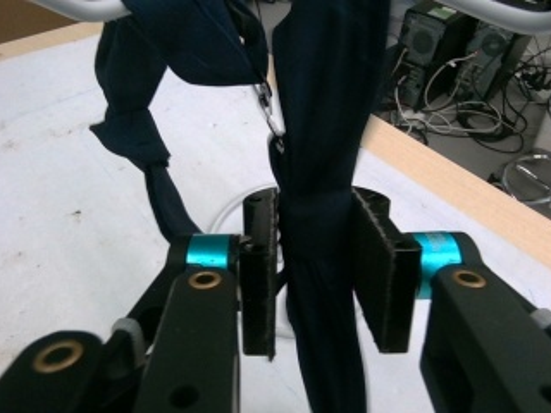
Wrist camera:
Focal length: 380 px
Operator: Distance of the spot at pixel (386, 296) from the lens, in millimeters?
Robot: ~79 mm
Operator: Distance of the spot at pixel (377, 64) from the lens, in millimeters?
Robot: ~88 mm
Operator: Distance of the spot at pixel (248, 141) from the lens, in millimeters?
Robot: ~360 mm
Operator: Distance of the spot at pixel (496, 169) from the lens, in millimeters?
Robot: ~1322 mm
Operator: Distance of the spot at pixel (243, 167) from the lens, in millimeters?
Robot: ~336 mm
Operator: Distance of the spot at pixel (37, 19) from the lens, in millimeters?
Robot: ~1598 mm
